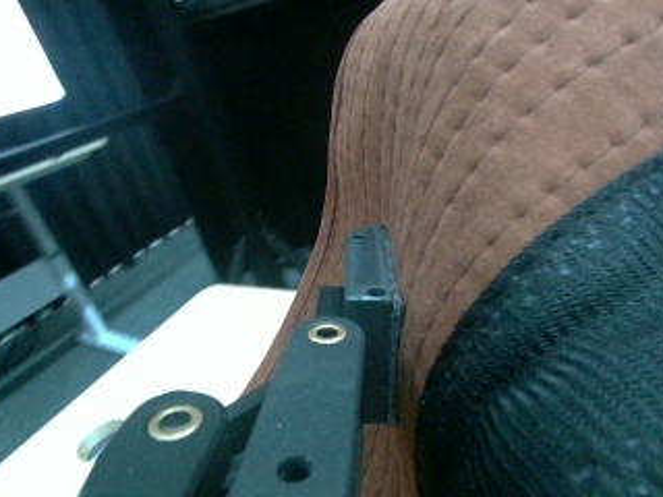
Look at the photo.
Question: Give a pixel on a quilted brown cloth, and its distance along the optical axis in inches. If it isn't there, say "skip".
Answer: x=492, y=156, 2.8 inches

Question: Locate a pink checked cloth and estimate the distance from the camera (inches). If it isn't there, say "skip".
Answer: skip

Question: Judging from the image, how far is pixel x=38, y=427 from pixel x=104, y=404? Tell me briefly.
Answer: 48.6 inches

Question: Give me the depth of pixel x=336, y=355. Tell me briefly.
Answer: Somewhere near 2.8 inches.

